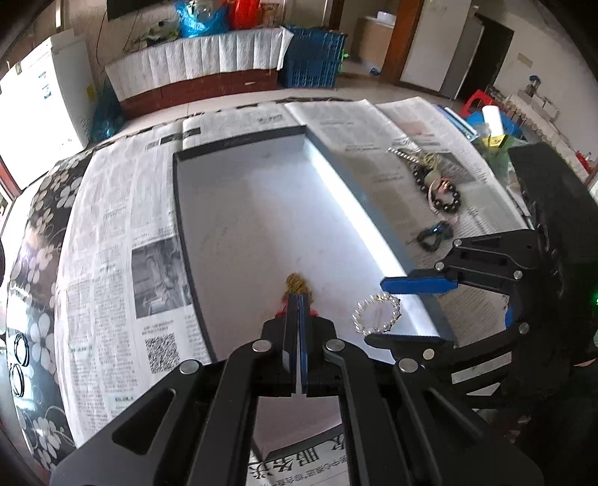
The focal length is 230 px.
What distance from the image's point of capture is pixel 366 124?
1.203 ft

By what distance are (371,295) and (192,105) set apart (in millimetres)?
1600

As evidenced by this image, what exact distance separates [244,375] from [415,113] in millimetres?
587

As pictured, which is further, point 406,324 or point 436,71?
point 436,71

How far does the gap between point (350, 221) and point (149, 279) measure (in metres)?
0.211

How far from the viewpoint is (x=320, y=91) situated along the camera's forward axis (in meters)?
1.482

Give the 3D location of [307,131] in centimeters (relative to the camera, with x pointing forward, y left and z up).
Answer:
(26.6, -1.5, 14.5)

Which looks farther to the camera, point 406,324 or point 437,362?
point 406,324

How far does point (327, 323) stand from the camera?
98 millimetres

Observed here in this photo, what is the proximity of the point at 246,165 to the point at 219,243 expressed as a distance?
114 millimetres

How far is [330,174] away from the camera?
0.251 meters

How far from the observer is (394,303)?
16.4 centimetres

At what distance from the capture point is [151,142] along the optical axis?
29.1 centimetres

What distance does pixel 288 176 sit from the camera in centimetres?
26.5

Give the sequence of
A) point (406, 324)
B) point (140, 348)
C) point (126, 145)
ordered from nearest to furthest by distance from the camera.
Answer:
1. point (140, 348)
2. point (406, 324)
3. point (126, 145)

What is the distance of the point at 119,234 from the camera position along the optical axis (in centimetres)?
20.2

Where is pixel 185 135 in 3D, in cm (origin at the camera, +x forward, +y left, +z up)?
(30.2, 17.2, 17.2)
